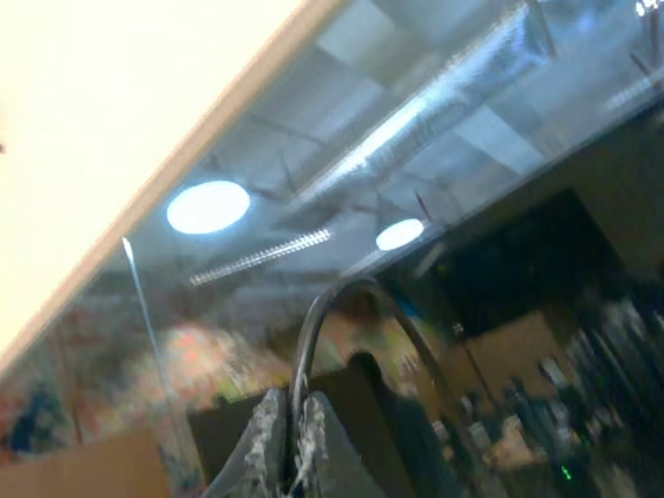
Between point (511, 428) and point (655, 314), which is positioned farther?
point (511, 428)

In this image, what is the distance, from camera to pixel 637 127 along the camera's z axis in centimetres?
257.5

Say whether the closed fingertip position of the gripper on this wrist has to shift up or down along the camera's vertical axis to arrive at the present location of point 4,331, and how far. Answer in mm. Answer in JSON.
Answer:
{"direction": "down", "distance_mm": 298}

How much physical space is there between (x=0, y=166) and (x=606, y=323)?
2.96 m

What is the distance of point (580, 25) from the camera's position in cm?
232.0

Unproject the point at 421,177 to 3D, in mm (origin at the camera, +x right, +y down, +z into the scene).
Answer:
(583, -471, 3018)

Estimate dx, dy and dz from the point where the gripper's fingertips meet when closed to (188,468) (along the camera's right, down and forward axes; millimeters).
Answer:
(-373, 545, 1065)

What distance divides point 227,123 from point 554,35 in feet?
6.76

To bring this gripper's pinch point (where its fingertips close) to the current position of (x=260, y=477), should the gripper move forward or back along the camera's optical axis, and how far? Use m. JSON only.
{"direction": "back", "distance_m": 0.036}

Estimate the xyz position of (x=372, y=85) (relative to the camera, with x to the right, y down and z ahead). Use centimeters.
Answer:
(21.1, -86.4, 238.3)

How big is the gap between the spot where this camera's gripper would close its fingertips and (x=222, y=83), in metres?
0.98

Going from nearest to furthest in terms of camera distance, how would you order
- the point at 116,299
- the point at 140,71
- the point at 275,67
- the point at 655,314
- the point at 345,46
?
1. the point at 275,67
2. the point at 140,71
3. the point at 345,46
4. the point at 655,314
5. the point at 116,299

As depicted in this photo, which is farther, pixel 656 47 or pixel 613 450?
pixel 656 47

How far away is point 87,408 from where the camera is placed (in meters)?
2.38

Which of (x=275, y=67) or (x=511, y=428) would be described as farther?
(x=511, y=428)

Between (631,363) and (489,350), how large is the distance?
705mm

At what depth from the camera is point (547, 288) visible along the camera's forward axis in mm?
2660

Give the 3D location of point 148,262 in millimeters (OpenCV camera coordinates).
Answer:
(-1232, 89, 2935)

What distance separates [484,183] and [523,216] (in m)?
0.44

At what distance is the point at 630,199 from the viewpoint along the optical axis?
2.53 metres

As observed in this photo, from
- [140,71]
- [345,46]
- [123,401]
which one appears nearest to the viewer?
[140,71]

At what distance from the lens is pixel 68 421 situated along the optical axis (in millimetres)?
2285

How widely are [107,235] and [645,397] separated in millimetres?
2508

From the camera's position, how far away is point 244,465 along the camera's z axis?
61mm

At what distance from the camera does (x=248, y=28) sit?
2.975 ft

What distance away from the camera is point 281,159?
2690 mm

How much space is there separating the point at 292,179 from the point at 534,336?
5.590 ft
